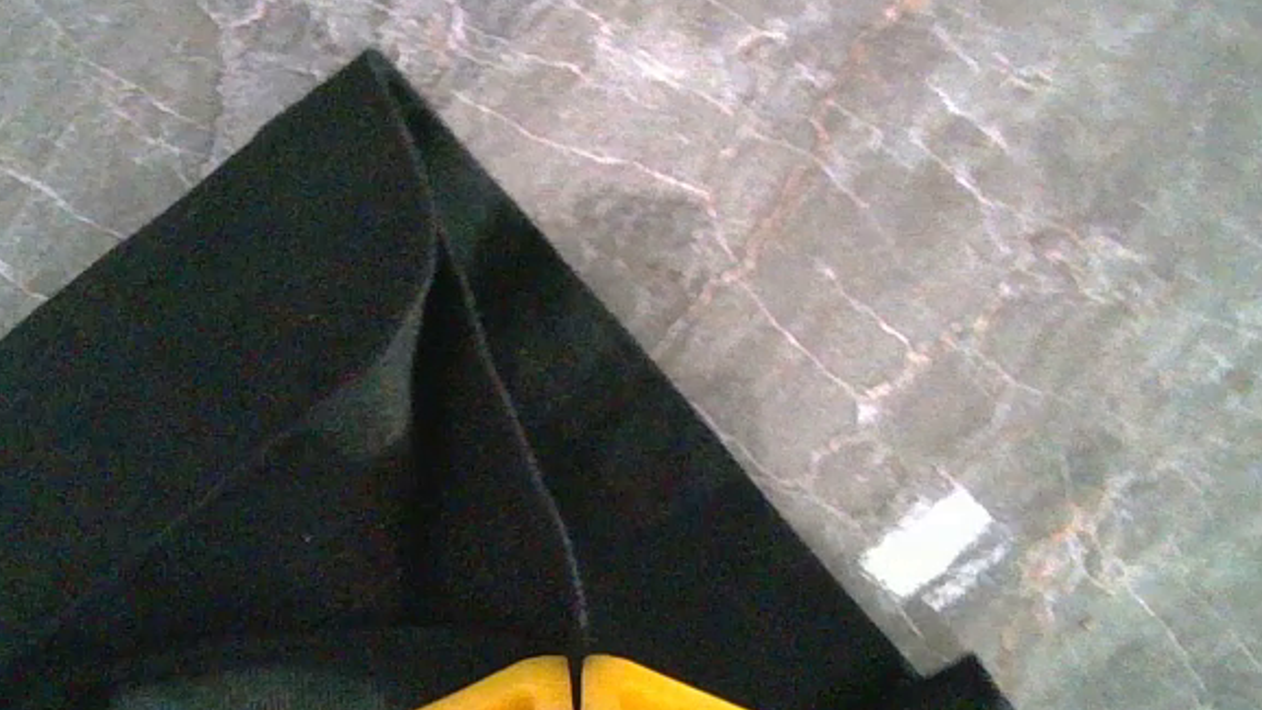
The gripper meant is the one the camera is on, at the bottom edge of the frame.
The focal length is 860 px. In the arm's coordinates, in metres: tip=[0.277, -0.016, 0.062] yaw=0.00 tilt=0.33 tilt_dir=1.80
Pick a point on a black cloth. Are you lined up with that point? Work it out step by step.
Black cloth: pixel (326, 459)
Where the gripper would land: (604, 562)
Gap right in the picture ≈ -0.043 m
Gap up in the picture ≈ 0.017 m
Picture right, in the arm's axes = (cos(yaw), sin(yaw)) = (cos(0.00), sin(0.00)) = (1.000, 0.000)
Picture up, in the arm's axes = (-sin(yaw), cos(yaw)) = (0.000, 1.000)
Move = gap right * picture right + gap up * picture up = -0.043 * (1.000, 0.000) + 0.017 * (0.000, 1.000) = (-0.043, 0.017) m
New position = tip + move = (0.277, -0.016) + (-0.043, 0.017) = (0.234, 0.001) m
Length of the move = sqrt((-0.043)^2 + 0.017^2) = 0.046 m
Lined up (within 0.02 m)? 0.046 >= 0.02, so no
